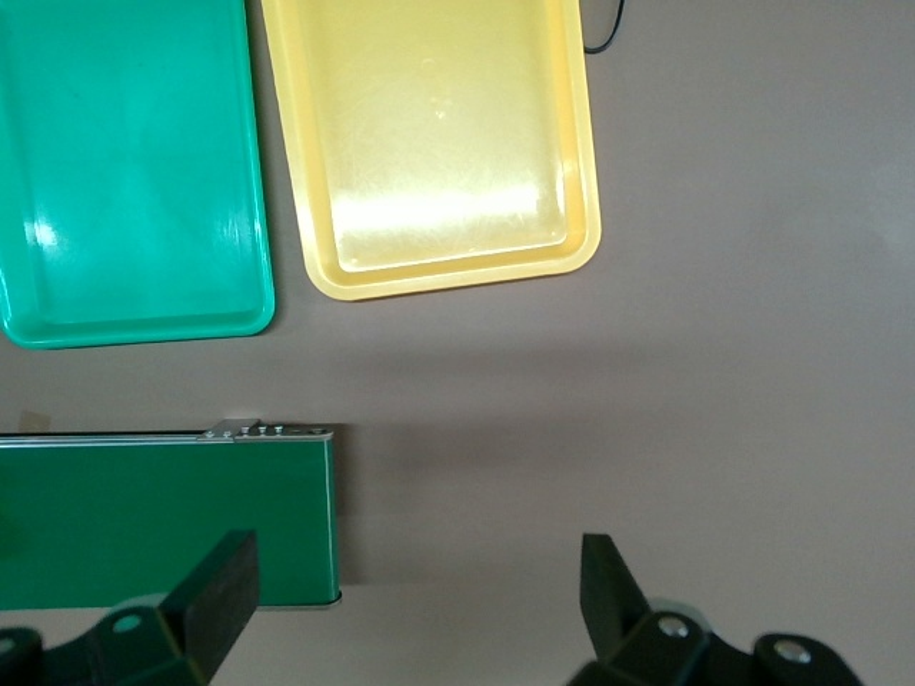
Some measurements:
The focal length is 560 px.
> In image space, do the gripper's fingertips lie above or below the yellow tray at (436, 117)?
below
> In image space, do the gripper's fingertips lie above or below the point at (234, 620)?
above
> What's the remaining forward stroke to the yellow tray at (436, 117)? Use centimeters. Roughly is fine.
36cm
